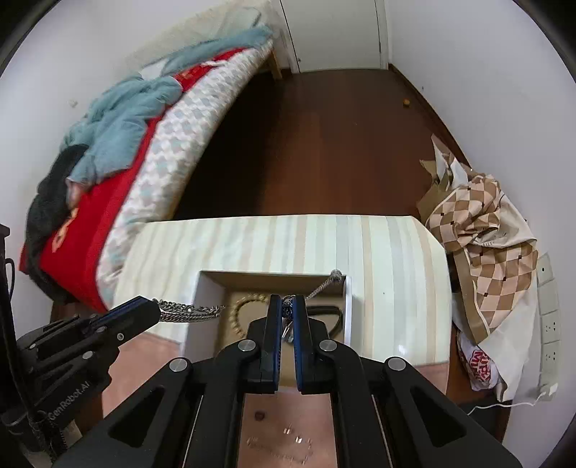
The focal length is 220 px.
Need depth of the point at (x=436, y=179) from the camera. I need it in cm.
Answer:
Approx. 60.2 centimeters.
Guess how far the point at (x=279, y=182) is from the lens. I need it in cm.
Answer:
Approx. 99.8 centimeters.
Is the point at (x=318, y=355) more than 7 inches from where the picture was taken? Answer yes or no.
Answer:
No.
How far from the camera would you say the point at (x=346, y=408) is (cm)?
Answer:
Approx. 4.8 centimeters.
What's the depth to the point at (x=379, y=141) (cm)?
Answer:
Approx. 100.4 centimeters.
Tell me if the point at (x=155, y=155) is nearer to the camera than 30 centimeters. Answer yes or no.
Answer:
No.
